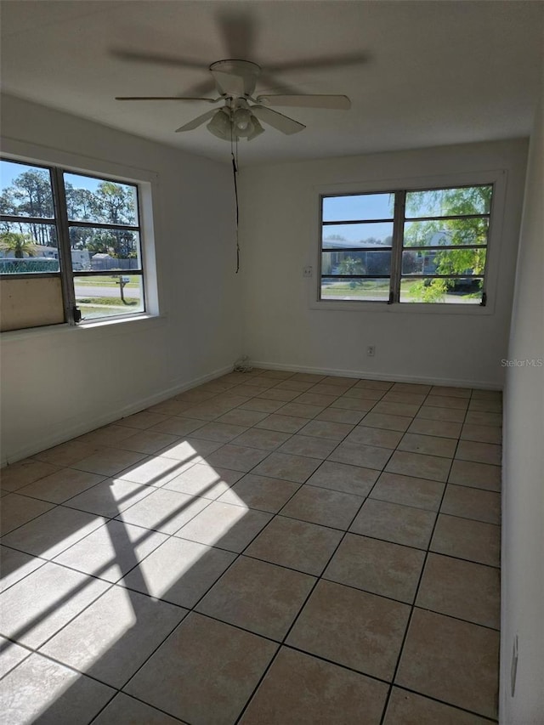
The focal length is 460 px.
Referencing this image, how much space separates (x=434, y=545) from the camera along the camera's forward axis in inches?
86.0

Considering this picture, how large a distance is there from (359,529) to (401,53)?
2433 millimetres

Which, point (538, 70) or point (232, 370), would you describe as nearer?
point (538, 70)

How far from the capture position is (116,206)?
12.8ft

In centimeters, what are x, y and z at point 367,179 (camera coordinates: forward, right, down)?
(476, 99, -189)

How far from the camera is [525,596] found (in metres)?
1.09

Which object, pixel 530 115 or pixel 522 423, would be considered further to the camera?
pixel 530 115

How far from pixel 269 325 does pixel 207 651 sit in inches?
167

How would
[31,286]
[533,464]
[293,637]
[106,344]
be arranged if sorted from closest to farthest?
[533,464], [293,637], [31,286], [106,344]

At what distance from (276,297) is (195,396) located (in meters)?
1.62

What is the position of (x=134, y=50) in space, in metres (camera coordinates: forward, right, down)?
(2.32, -0.69, -1.57)

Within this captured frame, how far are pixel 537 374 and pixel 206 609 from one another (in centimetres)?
147

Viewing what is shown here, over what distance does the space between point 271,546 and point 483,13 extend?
100 inches

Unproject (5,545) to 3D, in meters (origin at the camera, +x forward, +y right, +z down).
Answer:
(2.22, -1.29, 0.88)

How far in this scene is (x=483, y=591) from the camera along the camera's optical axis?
6.14 ft

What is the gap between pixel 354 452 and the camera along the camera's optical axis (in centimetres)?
322

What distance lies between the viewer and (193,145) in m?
4.20

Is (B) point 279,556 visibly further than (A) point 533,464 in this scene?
Yes

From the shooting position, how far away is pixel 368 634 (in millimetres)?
1681

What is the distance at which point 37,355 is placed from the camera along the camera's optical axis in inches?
127

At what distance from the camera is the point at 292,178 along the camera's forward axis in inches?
201

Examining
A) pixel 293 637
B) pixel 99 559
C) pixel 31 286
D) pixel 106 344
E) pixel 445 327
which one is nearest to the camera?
pixel 293 637

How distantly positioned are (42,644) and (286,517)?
3.94ft
